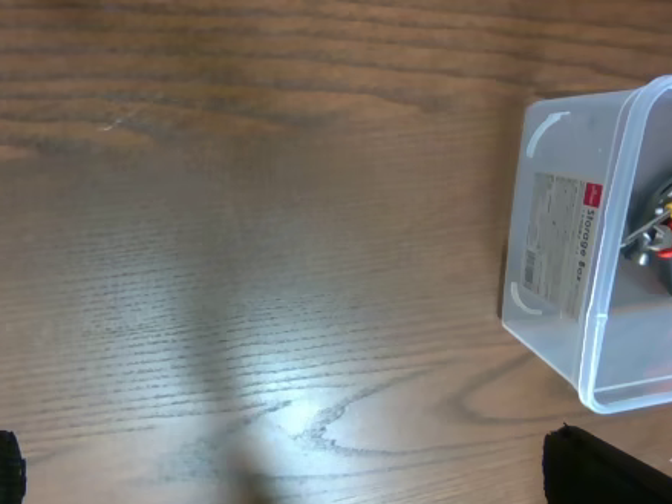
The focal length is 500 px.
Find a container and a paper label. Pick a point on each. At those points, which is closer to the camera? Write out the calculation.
Container: at (645, 350), depth ≈ 42.1 cm
Paper label: at (561, 239), depth ≈ 29.3 cm
Comparison: 29.3 < 42.1
Closer: paper label
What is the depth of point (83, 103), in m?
0.26
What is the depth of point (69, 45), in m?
0.25
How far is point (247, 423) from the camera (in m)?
0.35
